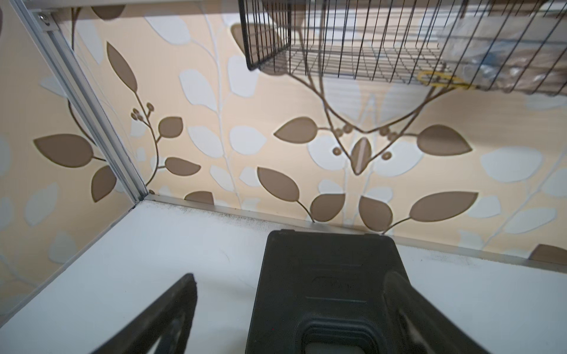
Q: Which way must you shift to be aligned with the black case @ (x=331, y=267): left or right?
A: Right.
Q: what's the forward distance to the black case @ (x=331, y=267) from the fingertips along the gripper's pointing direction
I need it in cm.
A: 15.9 cm.
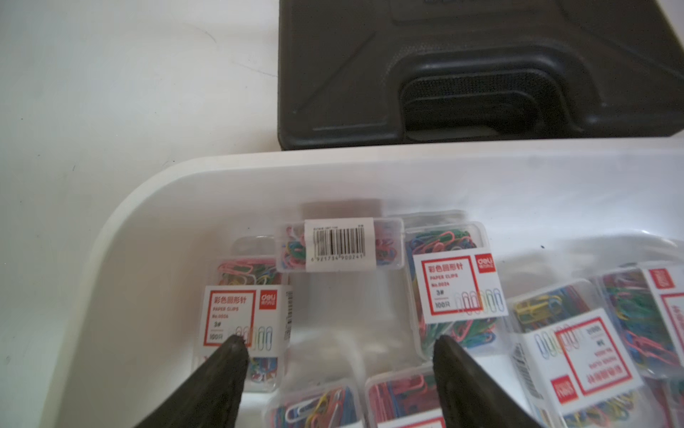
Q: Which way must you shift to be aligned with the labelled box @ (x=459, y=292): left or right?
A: Right.
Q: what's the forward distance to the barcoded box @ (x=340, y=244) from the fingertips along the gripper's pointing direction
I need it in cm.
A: 3.7 cm.
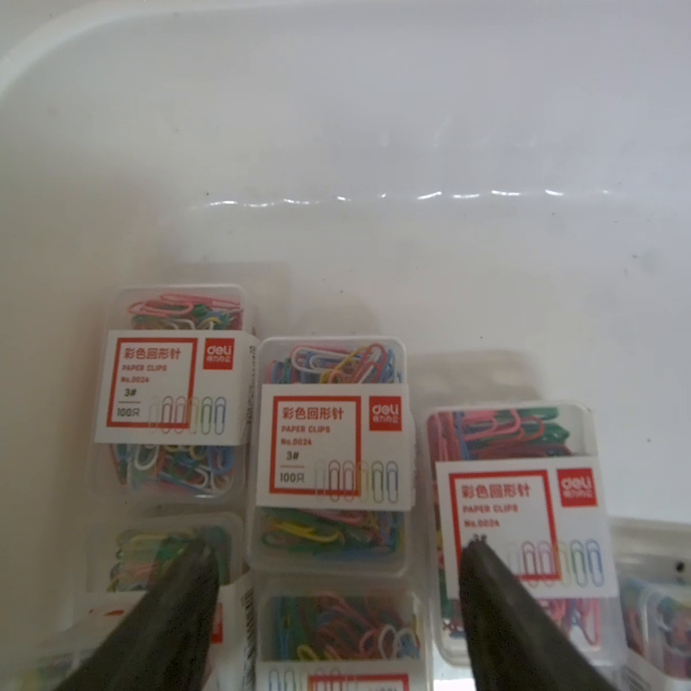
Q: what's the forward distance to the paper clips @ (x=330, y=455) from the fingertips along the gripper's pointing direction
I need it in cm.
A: 3.1 cm.
